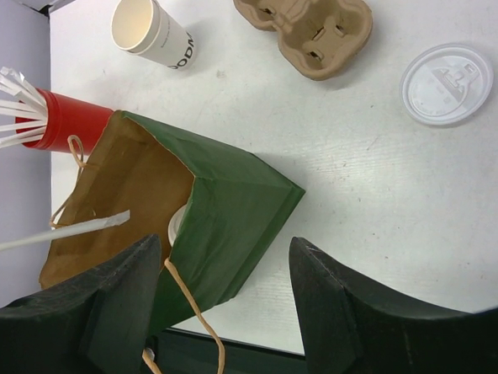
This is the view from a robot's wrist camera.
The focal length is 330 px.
When the open green bag seen at (240, 202) and the lid seen at (447, 85) are compared by distance to the fingertips, the closer is the open green bag.
To reach the cardboard carrier seen at (311, 34), the hand has to go right.
With respect to the fingers, the white cup seen at (160, 38) is located on the left.
